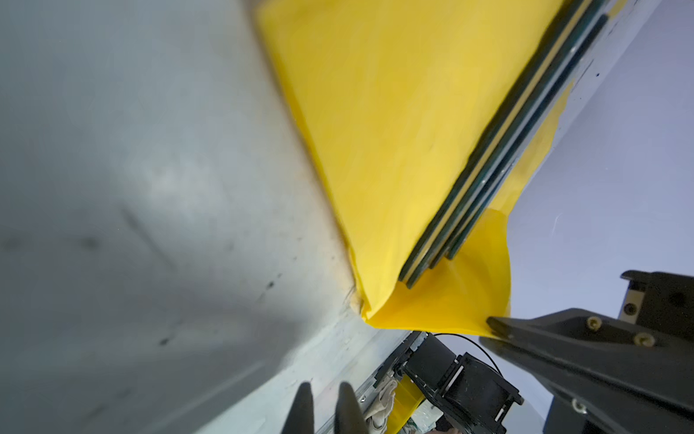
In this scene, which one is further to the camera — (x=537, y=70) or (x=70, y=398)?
(x=537, y=70)

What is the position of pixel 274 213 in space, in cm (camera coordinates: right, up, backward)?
(-1.2, 0.0, -5.0)

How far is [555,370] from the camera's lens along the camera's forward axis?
119mm

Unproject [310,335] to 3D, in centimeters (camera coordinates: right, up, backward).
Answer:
(-1.3, -3.7, -9.9)

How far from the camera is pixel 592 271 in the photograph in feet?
1.971

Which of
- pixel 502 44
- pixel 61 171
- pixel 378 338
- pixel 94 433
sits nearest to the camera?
pixel 61 171

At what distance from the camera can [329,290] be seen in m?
0.090

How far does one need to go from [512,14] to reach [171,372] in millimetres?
99

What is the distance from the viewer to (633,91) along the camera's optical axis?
540mm

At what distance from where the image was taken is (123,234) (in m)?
0.032

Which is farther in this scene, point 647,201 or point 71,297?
point 647,201

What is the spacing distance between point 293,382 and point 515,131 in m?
0.122

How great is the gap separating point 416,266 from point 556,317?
81mm

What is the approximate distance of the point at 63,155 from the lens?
0.079ft

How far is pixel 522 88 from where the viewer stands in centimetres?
10.6

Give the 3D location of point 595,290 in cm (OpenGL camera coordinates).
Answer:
(47.7, -13.4, -60.3)

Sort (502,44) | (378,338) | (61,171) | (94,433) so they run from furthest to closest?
1. (378,338)
2. (502,44)
3. (94,433)
4. (61,171)

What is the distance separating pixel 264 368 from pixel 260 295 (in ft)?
0.115

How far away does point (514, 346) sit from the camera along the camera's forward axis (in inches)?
4.89

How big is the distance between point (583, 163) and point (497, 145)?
0.602 m

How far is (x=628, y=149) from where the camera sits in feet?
1.811

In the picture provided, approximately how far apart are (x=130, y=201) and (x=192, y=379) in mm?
44

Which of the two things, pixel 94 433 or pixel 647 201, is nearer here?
pixel 94 433
